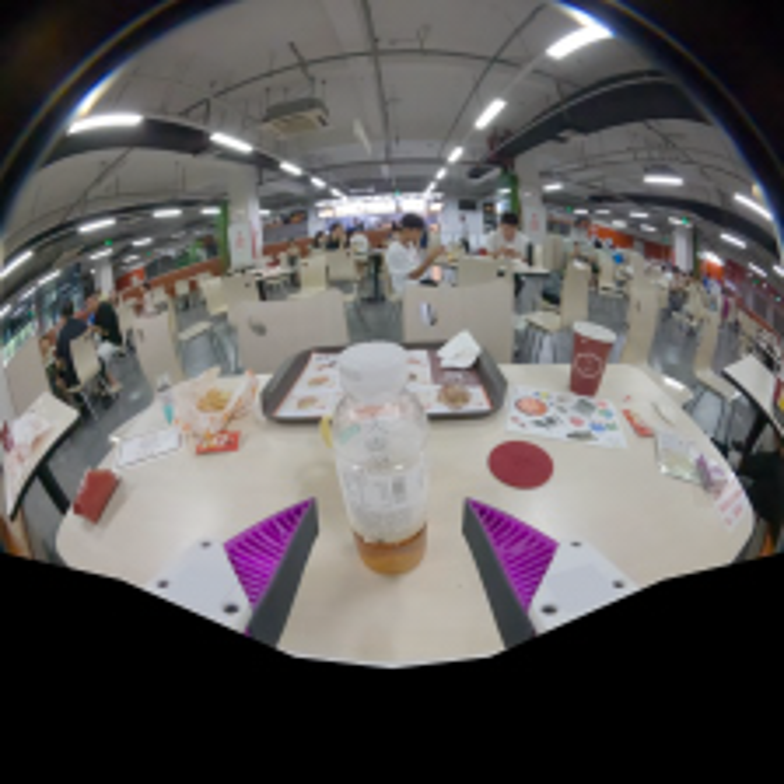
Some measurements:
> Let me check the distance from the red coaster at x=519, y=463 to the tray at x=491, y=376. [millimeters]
approx. 201 millimeters
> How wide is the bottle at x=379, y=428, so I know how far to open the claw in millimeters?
approx. 54 millimeters
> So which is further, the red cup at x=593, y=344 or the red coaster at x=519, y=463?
the red cup
